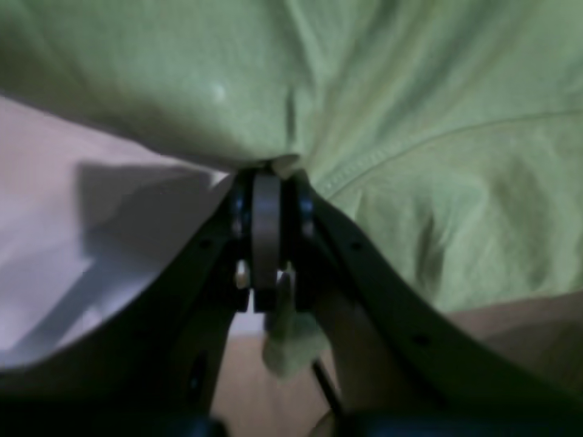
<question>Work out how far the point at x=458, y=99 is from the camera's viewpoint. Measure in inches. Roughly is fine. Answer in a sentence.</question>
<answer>The distance between the camera and the point at x=458, y=99 comes out to 5 inches.</answer>
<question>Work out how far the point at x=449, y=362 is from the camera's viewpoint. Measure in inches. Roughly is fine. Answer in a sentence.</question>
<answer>The distance between the camera and the point at x=449, y=362 comes out to 2 inches.</answer>
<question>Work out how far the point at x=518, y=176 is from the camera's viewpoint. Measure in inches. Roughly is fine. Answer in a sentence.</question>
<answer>The distance between the camera and the point at x=518, y=176 comes out to 6 inches.</answer>
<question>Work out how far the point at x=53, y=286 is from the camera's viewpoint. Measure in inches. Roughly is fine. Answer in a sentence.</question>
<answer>The distance between the camera and the point at x=53, y=286 comes out to 4 inches.</answer>
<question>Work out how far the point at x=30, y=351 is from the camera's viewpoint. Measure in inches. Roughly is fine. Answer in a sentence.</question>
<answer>The distance between the camera and the point at x=30, y=351 comes out to 4 inches.</answer>
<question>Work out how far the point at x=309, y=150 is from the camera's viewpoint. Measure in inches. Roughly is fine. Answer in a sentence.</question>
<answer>The distance between the camera and the point at x=309, y=150 comes out to 5 inches.</answer>
